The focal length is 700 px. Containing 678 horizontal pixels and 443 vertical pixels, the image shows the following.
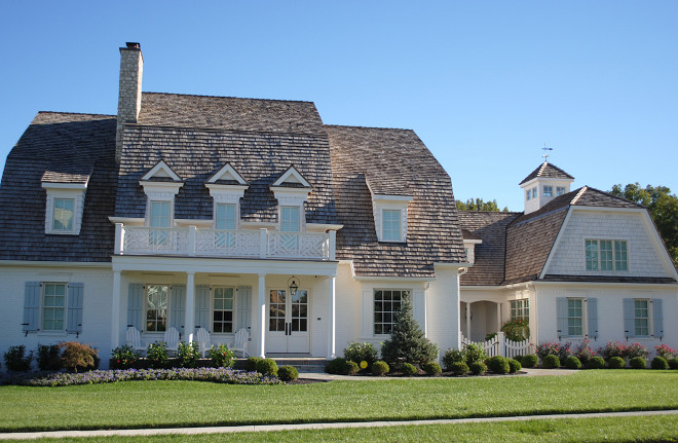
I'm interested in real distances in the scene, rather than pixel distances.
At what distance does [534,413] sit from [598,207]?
55.4 feet

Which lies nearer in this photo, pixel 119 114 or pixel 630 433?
pixel 630 433

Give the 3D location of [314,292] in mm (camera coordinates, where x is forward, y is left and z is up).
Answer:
(24750, 853, -2505)

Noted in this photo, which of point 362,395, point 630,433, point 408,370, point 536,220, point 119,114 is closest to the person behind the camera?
point 630,433

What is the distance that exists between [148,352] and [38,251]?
5.23 m

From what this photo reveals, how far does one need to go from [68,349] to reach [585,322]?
1920cm

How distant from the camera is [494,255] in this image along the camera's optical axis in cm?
3216

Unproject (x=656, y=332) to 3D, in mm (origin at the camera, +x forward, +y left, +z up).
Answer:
(28297, -12846, -4483)

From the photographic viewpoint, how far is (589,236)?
94.1 ft

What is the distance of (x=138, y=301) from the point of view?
23.4 m

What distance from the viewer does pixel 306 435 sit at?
11719mm

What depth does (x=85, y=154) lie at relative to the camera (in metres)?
25.9

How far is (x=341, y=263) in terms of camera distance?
24.8 m

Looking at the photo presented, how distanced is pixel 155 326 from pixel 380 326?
7.74m

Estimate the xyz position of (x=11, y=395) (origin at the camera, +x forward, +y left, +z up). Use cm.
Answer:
(1661, 776, -412)

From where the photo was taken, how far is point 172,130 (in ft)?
83.8

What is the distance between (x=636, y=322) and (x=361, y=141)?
44.2 ft

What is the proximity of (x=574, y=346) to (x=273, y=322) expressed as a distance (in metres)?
12.0

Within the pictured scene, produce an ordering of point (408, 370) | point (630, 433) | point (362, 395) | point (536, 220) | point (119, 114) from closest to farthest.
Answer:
point (630, 433) → point (362, 395) → point (408, 370) → point (119, 114) → point (536, 220)

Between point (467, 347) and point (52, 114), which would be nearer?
point (467, 347)

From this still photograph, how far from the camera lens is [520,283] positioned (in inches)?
1121

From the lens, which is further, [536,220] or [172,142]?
[536,220]

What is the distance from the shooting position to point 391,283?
2480 centimetres
